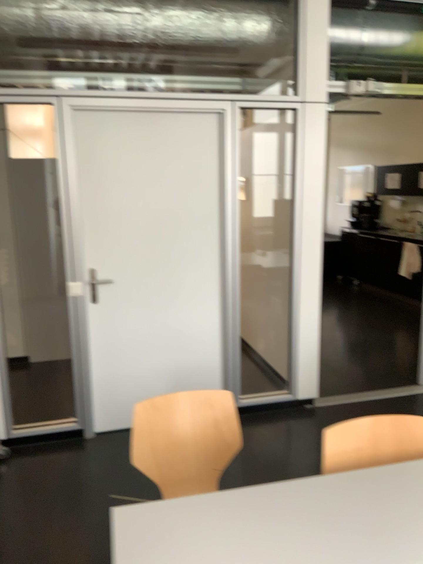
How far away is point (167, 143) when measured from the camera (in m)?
2.97

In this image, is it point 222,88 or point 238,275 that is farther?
point 238,275

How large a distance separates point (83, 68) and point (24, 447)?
249cm

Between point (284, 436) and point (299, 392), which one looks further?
point (299, 392)

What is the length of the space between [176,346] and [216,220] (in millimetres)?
889

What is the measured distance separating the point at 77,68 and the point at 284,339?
2.54m

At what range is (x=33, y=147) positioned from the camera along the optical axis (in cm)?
422

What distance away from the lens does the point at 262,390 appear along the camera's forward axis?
12.8ft

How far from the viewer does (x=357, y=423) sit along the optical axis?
5.46 ft

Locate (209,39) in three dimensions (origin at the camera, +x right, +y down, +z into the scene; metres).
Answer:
(-0.01, -1.58, 3.18)

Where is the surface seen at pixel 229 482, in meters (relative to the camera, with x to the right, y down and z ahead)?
(0.10, 1.10, 2.53)

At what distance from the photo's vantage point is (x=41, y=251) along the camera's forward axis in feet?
14.4

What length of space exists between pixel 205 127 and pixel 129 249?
2.96 feet

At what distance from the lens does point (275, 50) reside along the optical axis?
334 cm

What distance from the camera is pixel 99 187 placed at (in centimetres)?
292

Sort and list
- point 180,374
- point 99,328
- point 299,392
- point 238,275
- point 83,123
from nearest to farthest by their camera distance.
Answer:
point 83,123
point 99,328
point 180,374
point 299,392
point 238,275

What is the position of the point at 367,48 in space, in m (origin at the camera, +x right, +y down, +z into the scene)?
(1.18, -1.70, 3.55)

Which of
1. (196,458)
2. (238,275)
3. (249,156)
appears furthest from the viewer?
(238,275)

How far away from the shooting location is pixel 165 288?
3.13 metres

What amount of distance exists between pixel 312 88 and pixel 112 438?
2629mm

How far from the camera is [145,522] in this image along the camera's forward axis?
1290 millimetres

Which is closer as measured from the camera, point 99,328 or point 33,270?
point 99,328

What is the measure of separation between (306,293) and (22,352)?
9.06 feet
